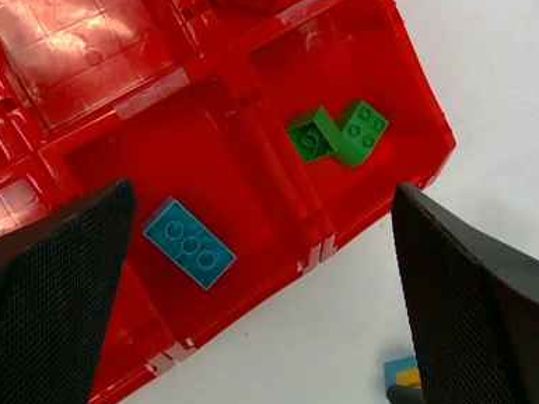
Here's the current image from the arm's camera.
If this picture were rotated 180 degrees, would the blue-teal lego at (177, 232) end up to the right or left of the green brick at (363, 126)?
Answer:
Right
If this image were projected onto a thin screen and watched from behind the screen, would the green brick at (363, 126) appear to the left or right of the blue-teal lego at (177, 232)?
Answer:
Left
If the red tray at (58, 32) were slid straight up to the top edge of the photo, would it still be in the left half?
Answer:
Yes
